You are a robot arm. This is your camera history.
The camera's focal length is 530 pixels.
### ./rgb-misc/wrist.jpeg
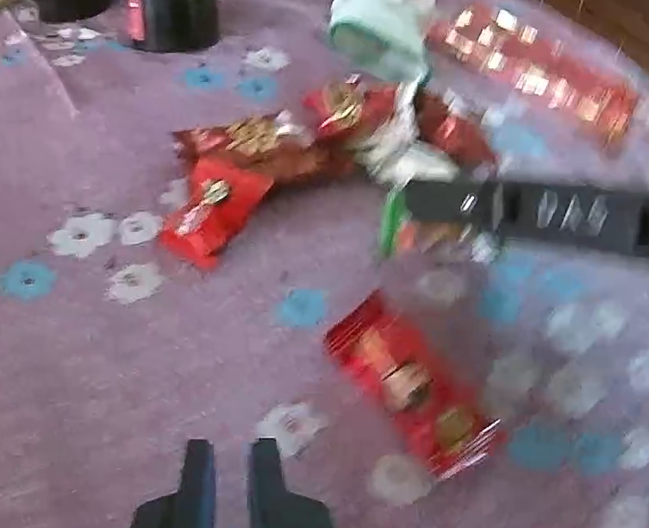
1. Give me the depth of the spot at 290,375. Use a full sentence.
Relative to the camera, the spot at 290,375 sits at a depth of 174 mm.
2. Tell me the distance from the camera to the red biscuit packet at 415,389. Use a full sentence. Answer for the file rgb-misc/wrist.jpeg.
In camera coordinates, the red biscuit packet at 415,389 has a depth of 167 mm.
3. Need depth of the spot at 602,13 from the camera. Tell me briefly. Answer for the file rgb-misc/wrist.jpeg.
The depth of the spot at 602,13 is 848 mm.
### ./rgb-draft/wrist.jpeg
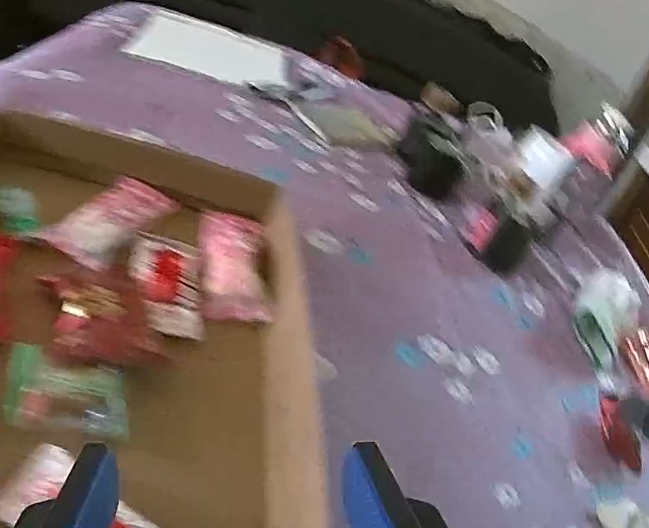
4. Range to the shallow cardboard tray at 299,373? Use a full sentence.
The z-distance from the camera to the shallow cardboard tray at 299,373 is 247 mm.
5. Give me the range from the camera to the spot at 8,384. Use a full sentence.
Along the camera's viewing axis, the spot at 8,384 is 195 mm out.
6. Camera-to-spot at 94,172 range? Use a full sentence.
From the viewpoint of this photo, the spot at 94,172 is 326 mm away.
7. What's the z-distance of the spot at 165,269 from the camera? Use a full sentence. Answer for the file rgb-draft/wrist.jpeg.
Along the camera's viewing axis, the spot at 165,269 is 282 mm out.
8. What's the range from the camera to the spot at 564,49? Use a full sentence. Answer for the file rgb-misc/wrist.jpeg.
Measured from the camera, the spot at 564,49 is 417 mm away.
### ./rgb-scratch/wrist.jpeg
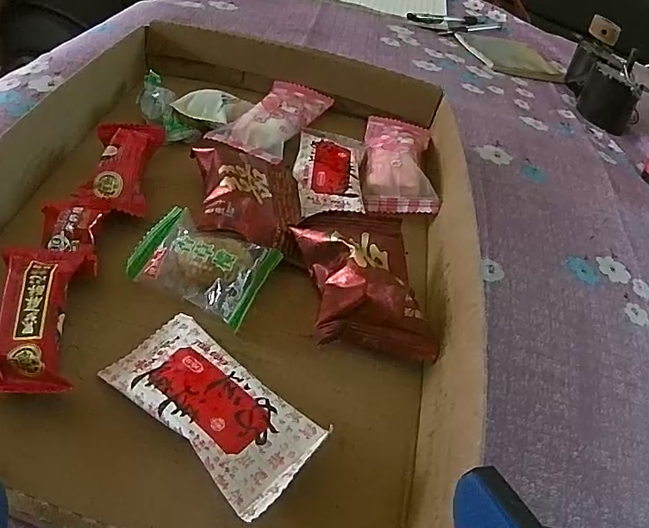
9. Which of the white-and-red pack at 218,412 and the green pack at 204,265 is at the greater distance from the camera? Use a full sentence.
Between the white-and-red pack at 218,412 and the green pack at 204,265, the more distant from the lens is the green pack.
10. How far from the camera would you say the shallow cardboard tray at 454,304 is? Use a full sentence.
The shallow cardboard tray at 454,304 sits 207 mm from the camera.
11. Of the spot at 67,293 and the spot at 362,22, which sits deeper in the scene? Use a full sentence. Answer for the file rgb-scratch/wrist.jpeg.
Between the spot at 67,293 and the spot at 362,22, the one lying at greater depth is the spot at 362,22.
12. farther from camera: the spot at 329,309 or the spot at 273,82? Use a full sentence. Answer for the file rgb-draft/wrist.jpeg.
Of the spot at 329,309 and the spot at 273,82, the camera is farther from the spot at 273,82.
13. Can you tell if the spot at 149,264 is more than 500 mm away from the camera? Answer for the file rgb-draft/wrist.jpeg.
no
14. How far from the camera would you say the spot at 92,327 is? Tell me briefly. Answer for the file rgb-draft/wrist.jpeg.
The depth of the spot at 92,327 is 216 mm.
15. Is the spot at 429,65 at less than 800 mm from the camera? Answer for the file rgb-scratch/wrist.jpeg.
yes
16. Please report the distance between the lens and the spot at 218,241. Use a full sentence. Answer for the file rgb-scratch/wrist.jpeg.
The distance from the camera to the spot at 218,241 is 202 mm.
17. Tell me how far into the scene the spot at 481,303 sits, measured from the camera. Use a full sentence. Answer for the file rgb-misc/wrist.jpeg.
The distance from the camera to the spot at 481,303 is 213 mm.
